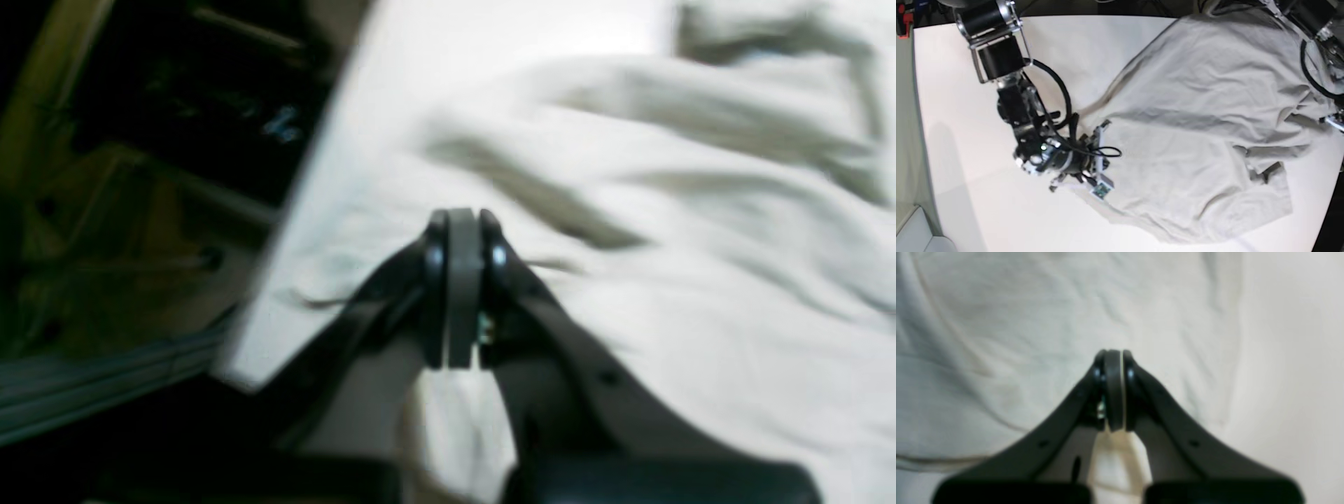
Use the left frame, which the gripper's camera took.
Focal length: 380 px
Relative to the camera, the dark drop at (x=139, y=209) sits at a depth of 115.0 cm.
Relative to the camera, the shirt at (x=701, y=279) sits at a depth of 22.5 cm.
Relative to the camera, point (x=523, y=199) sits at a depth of 24.7 cm.
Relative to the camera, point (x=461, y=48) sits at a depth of 26.0 cm.
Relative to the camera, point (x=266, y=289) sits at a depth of 28.0 cm.
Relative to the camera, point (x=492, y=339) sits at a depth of 10.3 cm.
